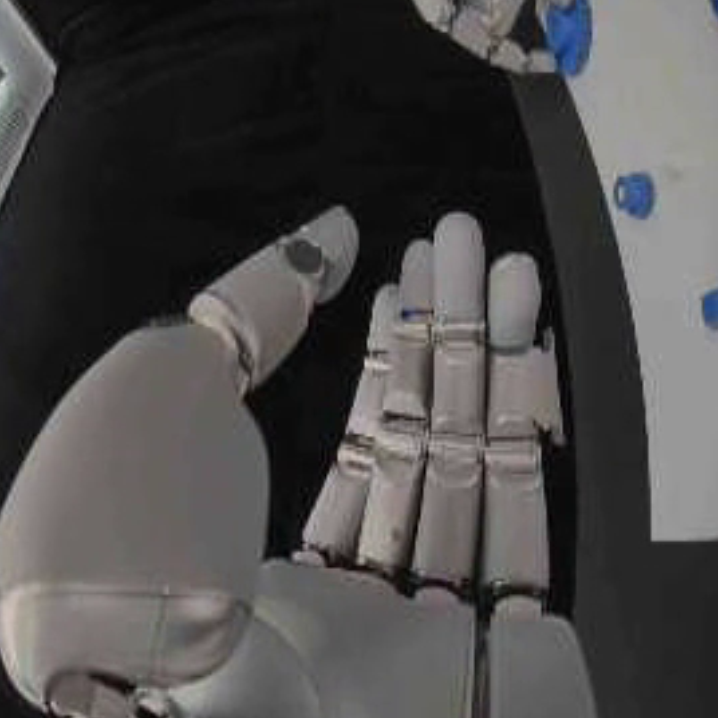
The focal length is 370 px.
### Is the spot at <523, 103> or the spot at <282, 103> the nearer one?
the spot at <523, 103>

### Depth estimate for the spot at <271, 234>, please.
approximately 686 mm

### Please compute the straight-line distance between the spot at <352, 124> and the spot at <523, 103>.
approximately 424 mm

### I want to know how far the spot at <162, 226> is from the camera.
approximately 733 mm

